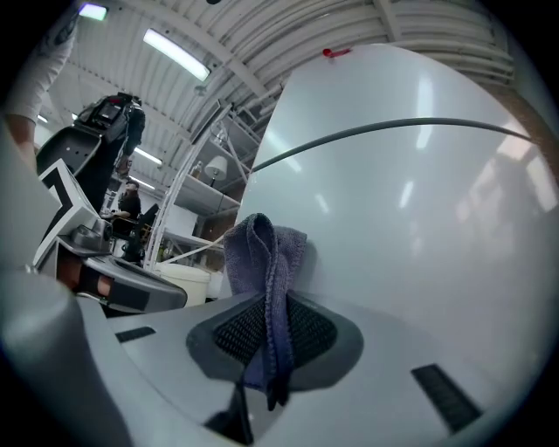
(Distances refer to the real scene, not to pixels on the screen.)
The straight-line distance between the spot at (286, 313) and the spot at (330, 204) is 0.11 meters.
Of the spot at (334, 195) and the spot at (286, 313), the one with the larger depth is the spot at (334, 195).
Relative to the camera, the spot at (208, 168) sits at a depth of 1.05 meters.
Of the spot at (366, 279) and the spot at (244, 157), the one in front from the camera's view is the spot at (366, 279).
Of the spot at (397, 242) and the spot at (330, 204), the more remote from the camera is the spot at (330, 204).
